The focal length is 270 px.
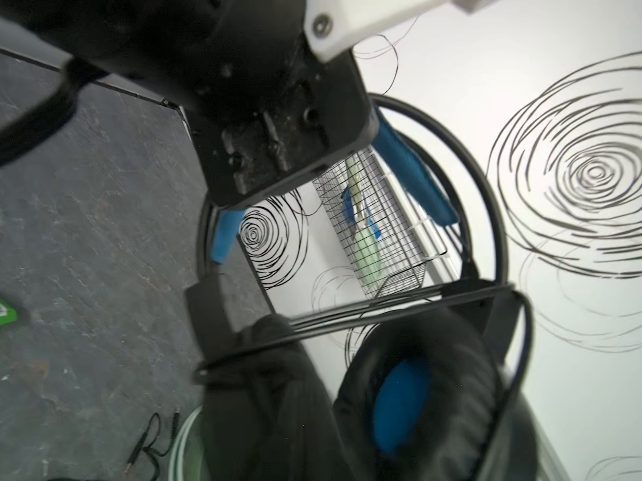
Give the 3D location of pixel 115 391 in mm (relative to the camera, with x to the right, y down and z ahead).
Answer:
(-285, 197, 352)

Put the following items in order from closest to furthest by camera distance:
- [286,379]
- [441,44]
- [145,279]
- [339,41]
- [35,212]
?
[339,41] → [286,379] → [35,212] → [145,279] → [441,44]

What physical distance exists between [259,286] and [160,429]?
36.9cm

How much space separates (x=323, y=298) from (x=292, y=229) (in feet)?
0.609

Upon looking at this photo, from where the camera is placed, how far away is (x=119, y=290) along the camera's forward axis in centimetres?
41.0

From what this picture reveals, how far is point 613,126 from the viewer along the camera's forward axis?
0.447m

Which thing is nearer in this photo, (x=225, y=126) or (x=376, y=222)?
(x=225, y=126)

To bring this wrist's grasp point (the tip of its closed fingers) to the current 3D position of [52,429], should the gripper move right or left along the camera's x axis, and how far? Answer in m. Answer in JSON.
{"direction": "left", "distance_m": 0.303}

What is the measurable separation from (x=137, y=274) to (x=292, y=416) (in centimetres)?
48.3

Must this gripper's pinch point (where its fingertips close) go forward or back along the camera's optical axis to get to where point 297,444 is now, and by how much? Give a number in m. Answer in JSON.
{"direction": "back", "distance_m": 0.030}

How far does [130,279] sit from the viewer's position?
0.430 metres

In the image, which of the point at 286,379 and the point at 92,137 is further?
the point at 92,137

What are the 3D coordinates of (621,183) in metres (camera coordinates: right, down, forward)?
(0.463, -0.083, 0.454)

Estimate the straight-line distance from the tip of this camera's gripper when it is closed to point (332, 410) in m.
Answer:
0.021

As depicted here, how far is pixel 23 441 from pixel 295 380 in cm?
39.4

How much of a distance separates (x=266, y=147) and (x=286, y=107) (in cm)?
1.4

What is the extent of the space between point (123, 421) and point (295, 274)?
17.33 inches

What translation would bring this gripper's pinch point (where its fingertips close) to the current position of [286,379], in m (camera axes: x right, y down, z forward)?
(-0.005, -0.002, 0.005)

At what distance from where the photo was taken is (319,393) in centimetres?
8.2

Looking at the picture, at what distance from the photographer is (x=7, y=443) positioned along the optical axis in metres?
0.258

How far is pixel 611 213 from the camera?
0.462 meters

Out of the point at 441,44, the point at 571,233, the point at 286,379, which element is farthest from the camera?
the point at 441,44

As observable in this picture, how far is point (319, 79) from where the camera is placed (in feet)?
0.277

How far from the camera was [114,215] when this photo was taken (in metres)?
0.452

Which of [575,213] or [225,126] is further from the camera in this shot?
[575,213]

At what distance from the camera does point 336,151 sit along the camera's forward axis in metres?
0.086

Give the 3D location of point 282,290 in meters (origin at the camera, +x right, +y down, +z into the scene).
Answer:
(-0.108, 0.129, 0.729)
